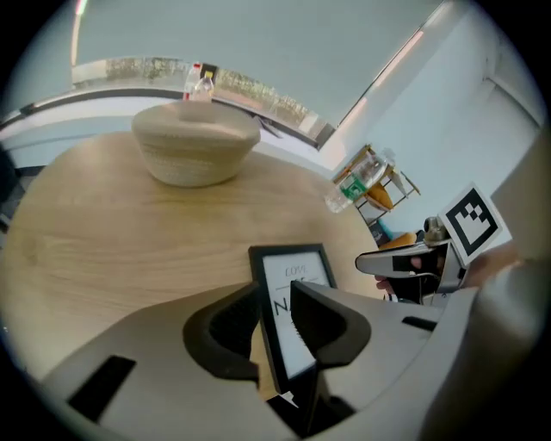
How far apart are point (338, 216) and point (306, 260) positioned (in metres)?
0.24

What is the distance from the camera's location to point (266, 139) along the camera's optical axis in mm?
661

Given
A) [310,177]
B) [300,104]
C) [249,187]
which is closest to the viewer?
[249,187]

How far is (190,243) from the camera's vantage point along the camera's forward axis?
15.4 centimetres

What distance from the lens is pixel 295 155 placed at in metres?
0.76

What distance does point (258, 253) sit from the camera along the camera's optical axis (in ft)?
0.59

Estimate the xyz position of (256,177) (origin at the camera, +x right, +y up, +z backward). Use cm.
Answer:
(-4.5, 10.0, -29.4)

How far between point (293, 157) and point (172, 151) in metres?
0.73

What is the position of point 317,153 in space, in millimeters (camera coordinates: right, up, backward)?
(366, 587, -1058)

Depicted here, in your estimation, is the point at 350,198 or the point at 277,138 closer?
the point at 350,198

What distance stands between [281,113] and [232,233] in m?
1.11

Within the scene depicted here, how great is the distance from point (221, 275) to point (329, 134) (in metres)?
1.33

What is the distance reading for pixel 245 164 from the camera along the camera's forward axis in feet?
0.98

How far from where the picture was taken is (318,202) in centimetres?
37.0

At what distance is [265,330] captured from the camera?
0.13 meters

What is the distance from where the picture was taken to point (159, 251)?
0.13 meters

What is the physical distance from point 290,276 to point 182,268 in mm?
147

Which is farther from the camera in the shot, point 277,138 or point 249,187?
point 277,138

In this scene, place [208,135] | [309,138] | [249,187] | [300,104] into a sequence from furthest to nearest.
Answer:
[309,138], [300,104], [249,187], [208,135]

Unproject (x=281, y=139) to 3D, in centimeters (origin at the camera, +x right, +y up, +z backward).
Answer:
(3.9, 54.6, -79.9)

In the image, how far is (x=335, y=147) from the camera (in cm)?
98.7

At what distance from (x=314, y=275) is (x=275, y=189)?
0.20 m

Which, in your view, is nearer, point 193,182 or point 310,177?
point 193,182
